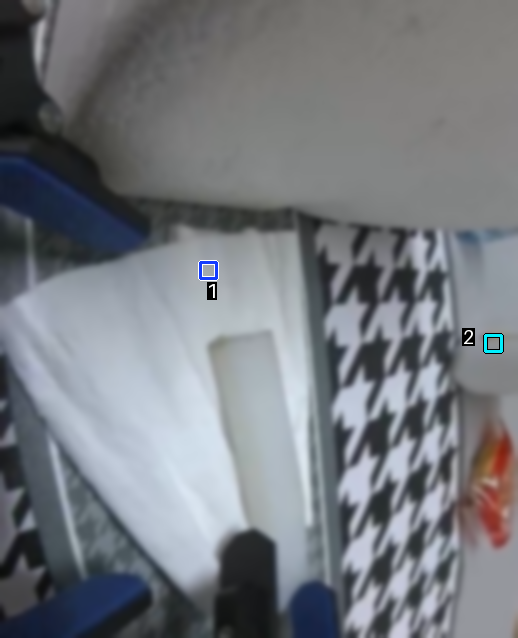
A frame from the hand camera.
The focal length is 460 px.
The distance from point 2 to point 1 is 181mm.
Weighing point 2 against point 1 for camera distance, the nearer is point 1.
